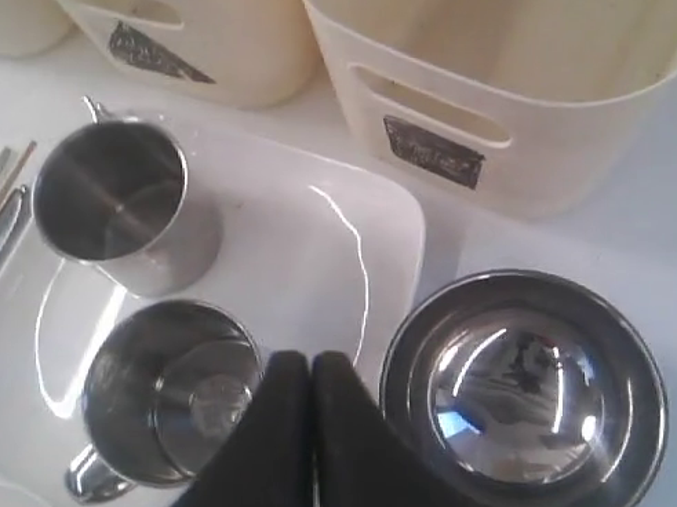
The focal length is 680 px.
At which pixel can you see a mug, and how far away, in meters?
(171, 396), 0.364 meters

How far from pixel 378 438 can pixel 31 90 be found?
1.533ft

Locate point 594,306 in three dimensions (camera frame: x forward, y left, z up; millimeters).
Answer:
(317, -115, -24)

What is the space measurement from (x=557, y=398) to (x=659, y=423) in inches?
1.81

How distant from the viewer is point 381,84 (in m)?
0.346

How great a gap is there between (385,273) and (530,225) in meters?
0.087

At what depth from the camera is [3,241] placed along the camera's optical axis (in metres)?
0.417

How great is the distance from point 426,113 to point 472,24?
15.2 centimetres

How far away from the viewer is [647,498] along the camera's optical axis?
33.3 cm

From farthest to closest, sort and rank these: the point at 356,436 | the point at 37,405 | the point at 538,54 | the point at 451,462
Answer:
the point at 538,54 → the point at 37,405 → the point at 451,462 → the point at 356,436

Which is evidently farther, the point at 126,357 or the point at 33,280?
the point at 33,280

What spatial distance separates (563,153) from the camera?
1.010 feet

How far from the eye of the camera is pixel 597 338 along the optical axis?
1.055 ft

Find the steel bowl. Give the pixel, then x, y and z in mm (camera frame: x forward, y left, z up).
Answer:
(526, 401), at (332, -89, -71)

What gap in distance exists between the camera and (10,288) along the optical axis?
401 millimetres

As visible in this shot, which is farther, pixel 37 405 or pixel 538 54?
pixel 538 54

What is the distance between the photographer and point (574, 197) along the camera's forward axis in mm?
367

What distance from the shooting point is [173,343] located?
13.57 inches

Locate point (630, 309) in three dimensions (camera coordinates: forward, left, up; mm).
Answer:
(372, -153, -29)
